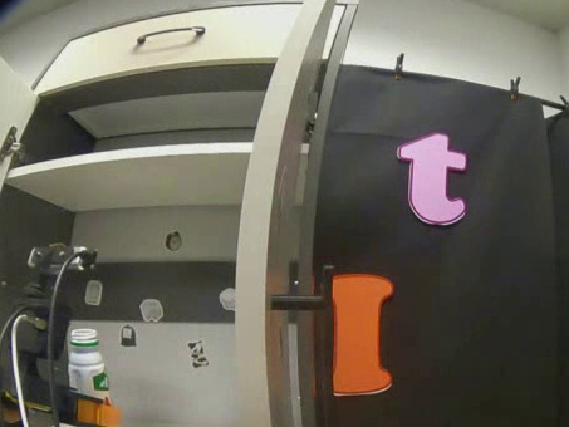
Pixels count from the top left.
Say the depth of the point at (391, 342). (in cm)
89.6 cm

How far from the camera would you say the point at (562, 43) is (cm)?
180.9 cm

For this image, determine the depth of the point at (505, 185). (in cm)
102.1 cm

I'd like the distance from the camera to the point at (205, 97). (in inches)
28.2 in

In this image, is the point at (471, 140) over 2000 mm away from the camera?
No

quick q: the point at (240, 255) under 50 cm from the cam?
Yes

